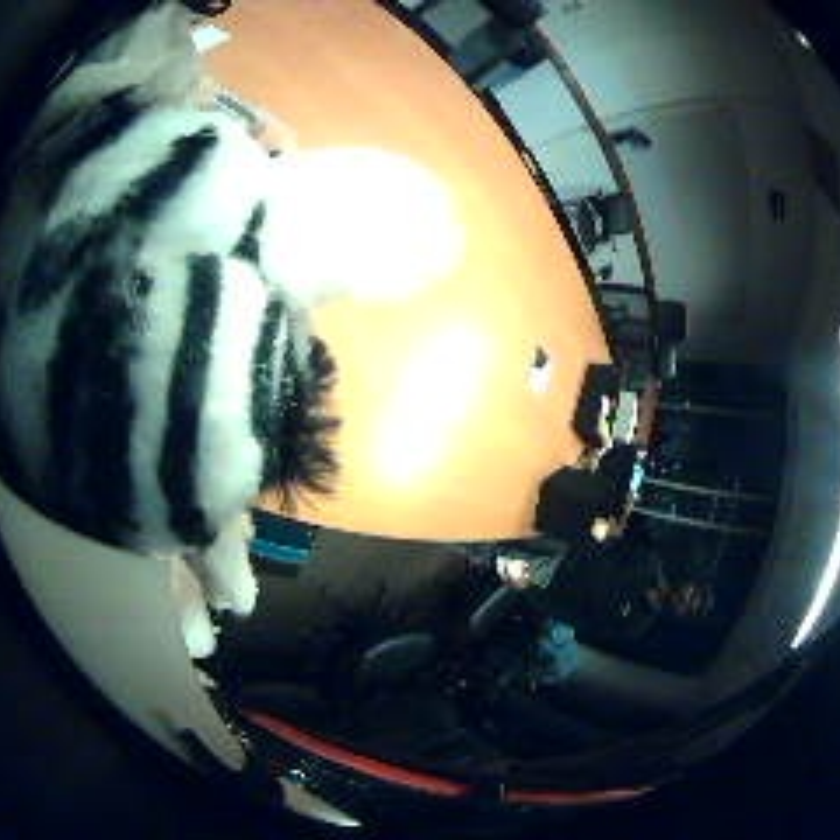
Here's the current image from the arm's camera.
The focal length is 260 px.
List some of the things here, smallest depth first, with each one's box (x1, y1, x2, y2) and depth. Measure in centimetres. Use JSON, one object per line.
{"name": "black bag", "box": [536, 466, 623, 542], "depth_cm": 97.5}
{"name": "small white object", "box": [528, 354, 553, 396], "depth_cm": 101.5}
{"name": "black office chair", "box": [602, 284, 690, 388], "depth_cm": 159.2}

